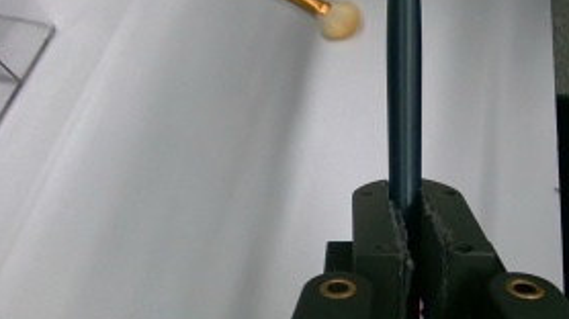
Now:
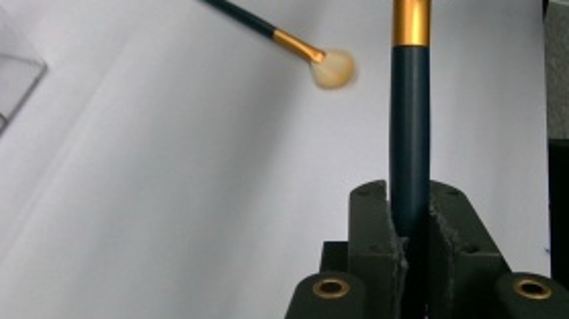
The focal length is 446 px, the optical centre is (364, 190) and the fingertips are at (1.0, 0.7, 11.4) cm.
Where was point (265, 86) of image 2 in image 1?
[272, 40]
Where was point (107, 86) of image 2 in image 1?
[116, 46]
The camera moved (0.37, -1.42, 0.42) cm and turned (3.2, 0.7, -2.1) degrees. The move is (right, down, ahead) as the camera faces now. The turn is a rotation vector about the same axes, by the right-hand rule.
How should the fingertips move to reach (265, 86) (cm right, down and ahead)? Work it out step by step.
Same point in image 1: (272, 40)
Lens distortion: small
Without the rotation = (272, 40) rotated by (-3.2, -0.7, 2.1) degrees = (273, 64)
Disparity in y = 64 − 86 = -22 px
Pixels from centre = 64 − 190 = -126 px
Depth = (focal length × move down − pixels from centre × move ahead) / disparity = (446 × (-1.42) − (-126) × 0.42) / (-22) = (-633.32 − (-52.92)) / (-22) = -580.4 / (-22) = 26.4 cm
Right of the camera = (x − centre x) × depth / focal length = (265 − 364) × 26.4 / 446 = -5.9 cm
Down from the camera = (y − centre y) × depth / focal length = (86 − 190) × 26.4 / 446 = -6.2 cm
Offset = (right, down, depth) − fingertips = (-5.9, -6.2, 26.4) − (1.0, 0.7, 11.4) = (-6.9, -6.9, 15.0) cm
Is that point where the fingertips would close? no
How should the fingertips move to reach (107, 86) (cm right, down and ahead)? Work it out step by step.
Same point in image 1: (116, 46)
Lens distortion: small
Without the rotation = (116, 46) rotated by (-3.2, -0.7, 2.1) degrees = (118, 63)
Disparity in y = 63 − 86 = -23 px
Pixels from centre = 63 − 190 = -127 px
Depth = (focal length × move down − pixels from centre × move ahead) / disparity = (446 × (-1.42) − (-127) × 0.42) / (-23) = (-633.32 − (-53.34)) / (-23) = -579.98 / (-23) = 25.2 cm
Right of the camera ≈ -14.7 cm
Down from the camera ≈ -5.9 cm
Offset = (right, down, depth) − fingertips = (-14.7, -5.9, 25.2) − (1.0, 0.7, 11.4) = (-15.7, -6.6, 13.8) cm
Is that point where the fingertips would close? no
